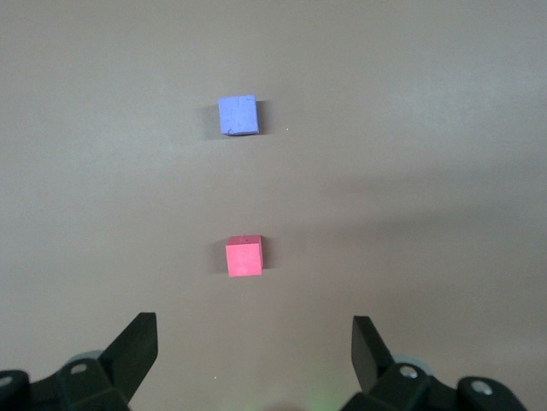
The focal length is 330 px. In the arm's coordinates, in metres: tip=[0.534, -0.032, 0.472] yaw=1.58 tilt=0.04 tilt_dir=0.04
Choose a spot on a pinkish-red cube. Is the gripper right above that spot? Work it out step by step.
Pinkish-red cube: at (244, 248)
Where the gripper would land: (270, 210)
Offset right in the image ~ -0.048 m
Offset up in the image ~ -0.060 m
Image right, in the arm's axes = (cos(yaw), sin(yaw)) = (cos(1.58), sin(1.58)) = (-0.009, 1.000)
Image up, in the arm's axes = (-sin(yaw), cos(yaw)) = (-1.000, -0.009)
Move = offset right * image right + offset up * image up = -0.048 * (-0.009, 1.000) + (-0.060) * (-1.000, -0.009) = (0.060, -0.047) m
Goal = tip + move = (0.534, -0.032) + (0.060, -0.047) = (0.594, -0.079) m
Length of the move = sqrt(0.060**2 + (-0.047)**2) = 0.076 m
Lined up (within 0.02 m)? 0.076 >= 0.02, so no
